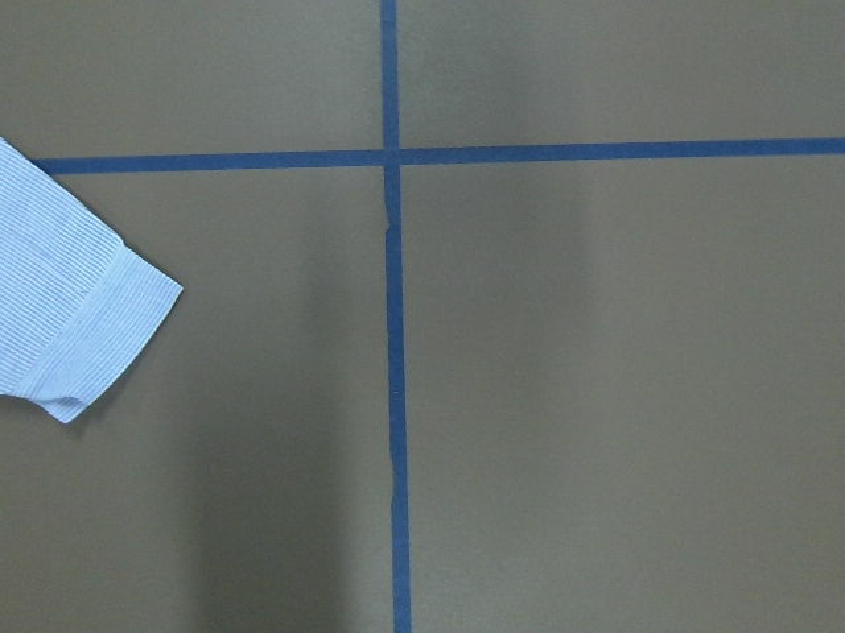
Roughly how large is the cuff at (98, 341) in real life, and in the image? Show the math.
Real span ≈ 10.1 cm
Endpoints: (47, 411), (153, 268)
Span in the image = sqrt((153 - 47)^2 + (411 - 268)^2) = 178 px
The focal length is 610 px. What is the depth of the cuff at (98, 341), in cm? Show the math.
Depth = focal length * real span / span in the image = 610 * 10.1 / 178 = 34.6 cm
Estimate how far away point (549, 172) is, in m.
0.369
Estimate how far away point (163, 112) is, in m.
0.372
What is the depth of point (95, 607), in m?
0.346
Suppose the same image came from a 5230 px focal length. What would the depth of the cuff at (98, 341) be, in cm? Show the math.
Depth = focal length * real span / span in the image = 5230 * 10.1 / 178 = 296.8 cm
